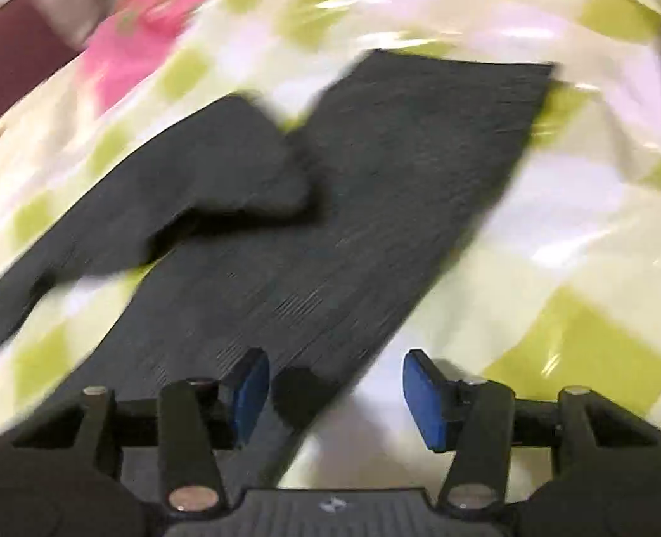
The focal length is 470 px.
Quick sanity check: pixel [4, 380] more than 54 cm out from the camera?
No
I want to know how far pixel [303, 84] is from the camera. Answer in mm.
328 mm
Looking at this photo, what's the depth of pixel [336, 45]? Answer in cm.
33.1 cm
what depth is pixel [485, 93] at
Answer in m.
0.234 m
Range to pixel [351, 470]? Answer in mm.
148 mm
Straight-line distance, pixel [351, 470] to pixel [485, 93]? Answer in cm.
19.9 cm
